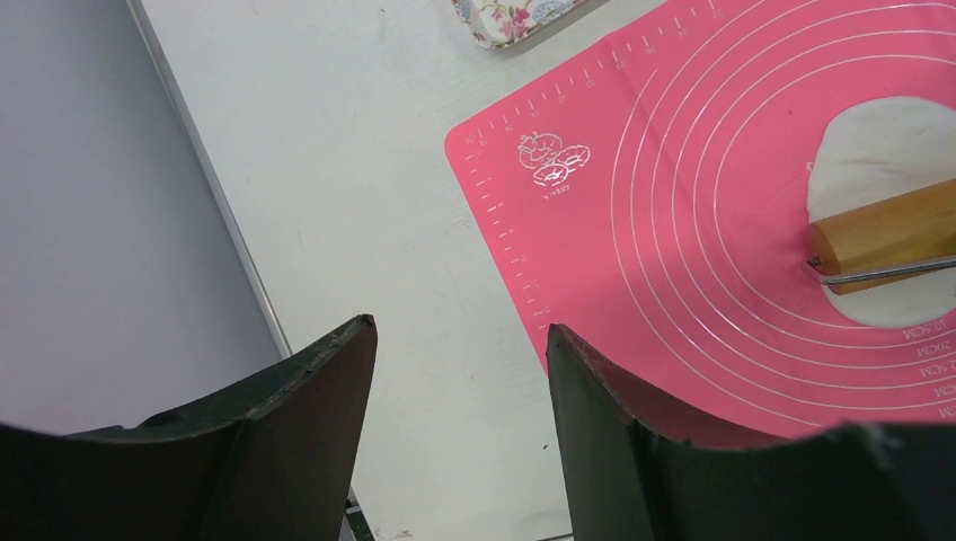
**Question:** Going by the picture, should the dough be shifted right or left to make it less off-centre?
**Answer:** left

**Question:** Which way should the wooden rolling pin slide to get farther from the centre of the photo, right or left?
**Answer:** right

